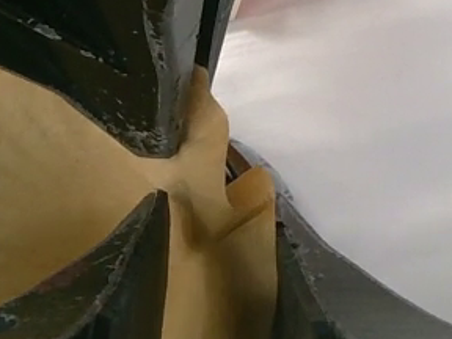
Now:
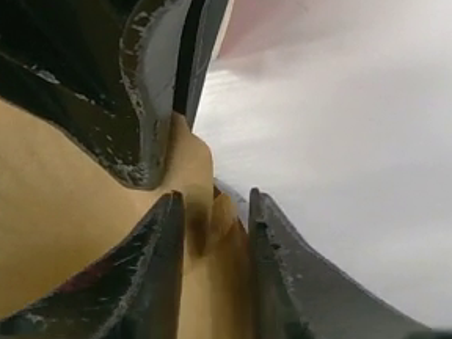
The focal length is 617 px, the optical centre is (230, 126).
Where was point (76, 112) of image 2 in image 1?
[81, 74]
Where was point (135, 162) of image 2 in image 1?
[150, 127]
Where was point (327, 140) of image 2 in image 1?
[354, 99]
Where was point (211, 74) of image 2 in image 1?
[229, 35]
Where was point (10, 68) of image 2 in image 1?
[3, 24]
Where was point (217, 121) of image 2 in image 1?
[236, 82]
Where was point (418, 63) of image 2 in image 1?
[451, 14]
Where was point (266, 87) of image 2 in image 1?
[287, 44]
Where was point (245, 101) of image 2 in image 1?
[266, 60]
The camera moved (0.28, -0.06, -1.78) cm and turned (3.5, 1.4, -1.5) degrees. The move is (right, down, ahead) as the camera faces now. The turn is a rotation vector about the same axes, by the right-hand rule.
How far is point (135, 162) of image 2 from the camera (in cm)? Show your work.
Match in image 1: (150, 127)
Lens distortion: small
With the camera's turn undone = (150, 127) rotated by (-3.5, -1.4, 1.5) degrees = (134, 163)
Parallax in x = 134 - 135 = -1 px, too small to triangulate
Estimated depth: about 14.0 cm
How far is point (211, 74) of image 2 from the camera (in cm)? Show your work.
Match in image 1: (229, 35)
Lens distortion: small
With the camera's turn undone = (229, 35) rotated by (-3.5, -1.4, 1.5) degrees = (216, 73)
Parallax in x = 216 - 211 = 5 px, too small to triangulate
Estimated depth: about 32.1 cm
